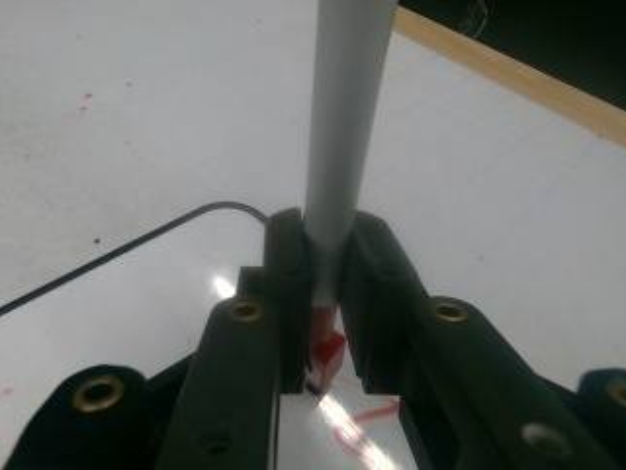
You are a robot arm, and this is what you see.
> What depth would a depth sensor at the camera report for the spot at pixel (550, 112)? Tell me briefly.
The camera sees the spot at pixel (550, 112) at a depth of 28.7 centimeters.
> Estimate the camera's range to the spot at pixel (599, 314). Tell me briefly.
The camera is separated from the spot at pixel (599, 314) by 18.0 centimeters.
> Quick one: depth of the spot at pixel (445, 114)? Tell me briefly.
In camera coordinates, the spot at pixel (445, 114) has a depth of 26.6 centimeters.
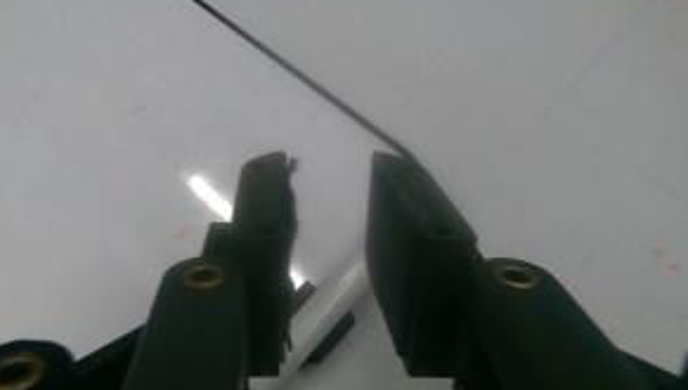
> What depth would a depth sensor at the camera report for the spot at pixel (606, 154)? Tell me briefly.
The camera sees the spot at pixel (606, 154) at a depth of 21.9 centimeters.
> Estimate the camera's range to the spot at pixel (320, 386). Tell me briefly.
The camera is separated from the spot at pixel (320, 386) by 14.4 centimeters.
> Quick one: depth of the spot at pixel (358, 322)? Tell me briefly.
In camera coordinates, the spot at pixel (358, 322) has a depth of 15.7 centimeters.
